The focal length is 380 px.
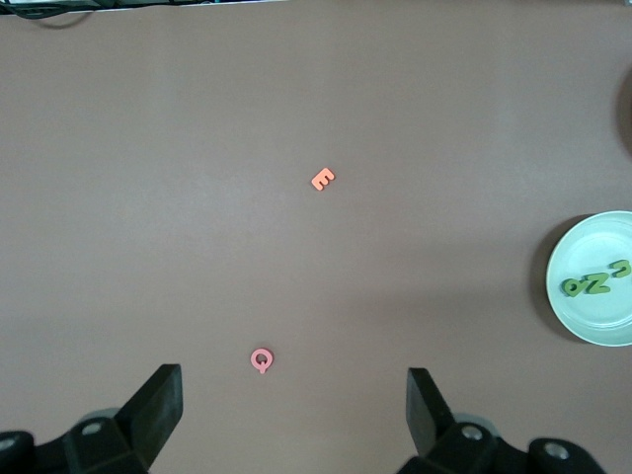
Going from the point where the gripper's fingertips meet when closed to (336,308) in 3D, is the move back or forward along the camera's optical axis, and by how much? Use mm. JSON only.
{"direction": "forward", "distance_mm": 424}

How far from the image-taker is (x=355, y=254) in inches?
22.97

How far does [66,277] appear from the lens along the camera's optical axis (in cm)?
59.7

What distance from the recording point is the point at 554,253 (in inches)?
21.82

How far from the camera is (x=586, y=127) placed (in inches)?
22.30

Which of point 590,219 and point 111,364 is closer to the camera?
point 590,219

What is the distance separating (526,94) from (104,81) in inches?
25.18

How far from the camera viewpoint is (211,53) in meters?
0.57

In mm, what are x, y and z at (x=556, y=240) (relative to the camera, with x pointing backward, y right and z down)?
(-575, 360, -1)

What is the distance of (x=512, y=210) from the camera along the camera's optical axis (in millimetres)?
575

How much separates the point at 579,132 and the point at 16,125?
857mm

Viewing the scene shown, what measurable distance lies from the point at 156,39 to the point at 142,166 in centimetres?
19.2

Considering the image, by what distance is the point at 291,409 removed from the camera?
598 mm

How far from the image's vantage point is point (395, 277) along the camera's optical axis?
584mm

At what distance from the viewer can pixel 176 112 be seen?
580 mm

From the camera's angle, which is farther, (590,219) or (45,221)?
(45,221)

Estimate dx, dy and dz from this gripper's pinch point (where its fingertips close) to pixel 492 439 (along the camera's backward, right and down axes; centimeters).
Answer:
(6.2, 5.7, -0.9)

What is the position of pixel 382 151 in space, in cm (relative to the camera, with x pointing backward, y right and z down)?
(-57.5, 9.6, -13.5)

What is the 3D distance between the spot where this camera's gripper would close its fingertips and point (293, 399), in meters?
0.47

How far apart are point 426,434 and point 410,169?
494 mm

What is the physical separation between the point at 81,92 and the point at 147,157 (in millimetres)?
143

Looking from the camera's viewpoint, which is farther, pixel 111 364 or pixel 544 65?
pixel 111 364

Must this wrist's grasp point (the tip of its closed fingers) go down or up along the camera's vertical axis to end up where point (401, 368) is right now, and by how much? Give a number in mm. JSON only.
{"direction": "down", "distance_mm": 135}

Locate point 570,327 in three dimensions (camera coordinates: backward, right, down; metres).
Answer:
(-0.558, 0.369, 0.127)

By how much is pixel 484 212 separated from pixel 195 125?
0.46 metres
